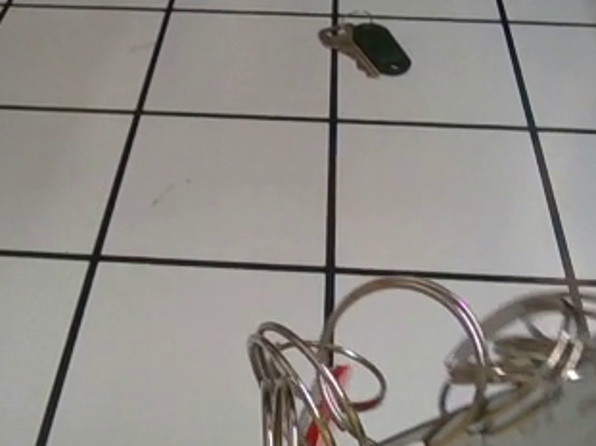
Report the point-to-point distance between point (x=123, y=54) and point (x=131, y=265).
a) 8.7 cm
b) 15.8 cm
b
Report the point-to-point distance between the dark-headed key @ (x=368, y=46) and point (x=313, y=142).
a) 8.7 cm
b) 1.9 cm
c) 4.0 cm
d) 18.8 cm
a
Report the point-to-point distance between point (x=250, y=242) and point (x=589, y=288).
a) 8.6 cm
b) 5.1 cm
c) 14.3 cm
c
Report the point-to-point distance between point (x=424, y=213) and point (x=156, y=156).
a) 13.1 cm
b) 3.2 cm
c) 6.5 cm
a
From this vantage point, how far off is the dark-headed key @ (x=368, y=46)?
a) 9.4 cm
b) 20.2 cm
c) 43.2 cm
c
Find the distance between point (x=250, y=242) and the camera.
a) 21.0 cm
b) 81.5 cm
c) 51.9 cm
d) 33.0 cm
d
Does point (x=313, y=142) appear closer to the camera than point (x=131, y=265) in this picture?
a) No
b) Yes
a
